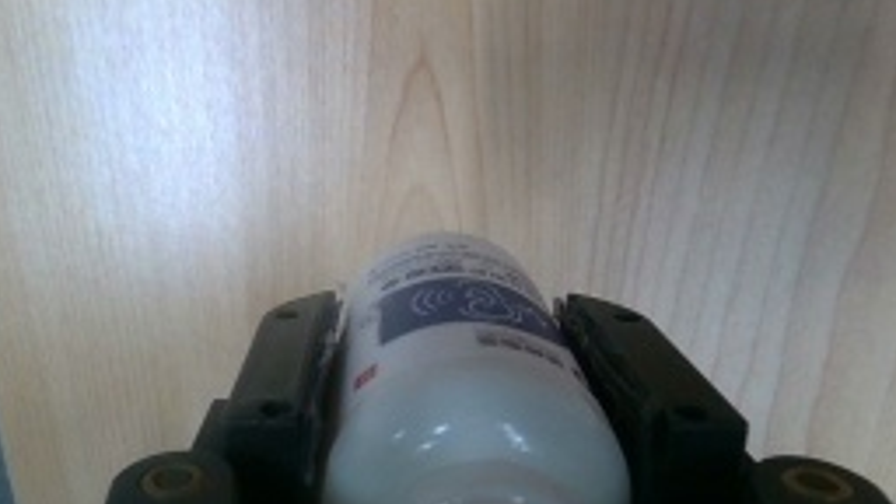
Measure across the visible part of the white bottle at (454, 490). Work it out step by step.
Actual span ≈ 3.0 cm
Edges: (327, 490), (628, 490)
Span in the image = 628 - 327 = 301 px
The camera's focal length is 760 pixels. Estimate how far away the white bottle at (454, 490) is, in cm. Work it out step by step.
Depth = focal length · actual span / span in the image = 760 · 3.0 / 301 = 7.6 cm
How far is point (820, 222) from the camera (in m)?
0.191
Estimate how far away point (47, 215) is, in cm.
19.9
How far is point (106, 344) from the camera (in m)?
0.213
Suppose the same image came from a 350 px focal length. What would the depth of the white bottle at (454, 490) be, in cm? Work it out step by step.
Depth = focal length · actual span / span in the image = 350 · 3.0 / 301 = 3.5 cm
